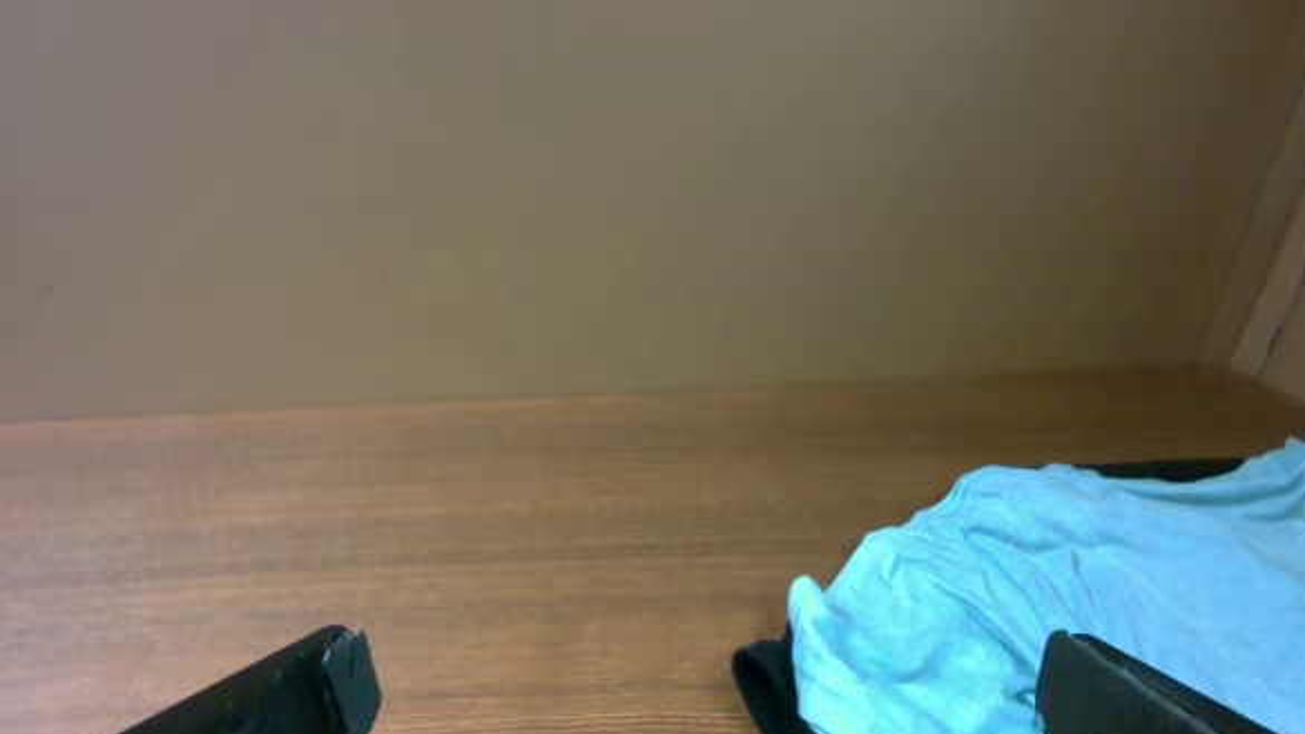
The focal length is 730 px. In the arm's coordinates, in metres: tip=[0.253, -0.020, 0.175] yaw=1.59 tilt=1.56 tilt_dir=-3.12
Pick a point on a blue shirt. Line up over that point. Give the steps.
Blue shirt: pixel (1116, 603)
Where the gripper would land: below the image
Gap right in the image ≈ 0.208 m
Gap up in the image ≈ 0.223 m
Image right, in the arm's axes = (cos(yaw), sin(yaw)) = (cos(1.59), sin(1.59)) = (-0.019, 1.000)
Image up, in the arm's axes = (-sin(yaw), cos(yaw)) = (-1.000, -0.019)
Move = gap right · image right + gap up · image up = 0.208 · (-0.019, 1.000) + 0.223 · (-1.000, -0.019) = (-0.227, 0.204) m
Target = tip + move = (0.253, -0.020) + (-0.227, 0.204) = (0.026, 0.184) m
Length of the move = √((-0.227)² + 0.204²) = 0.305 m
Lined up before the move (within 0.02 m)? 0.305 ≥ 0.02, so no
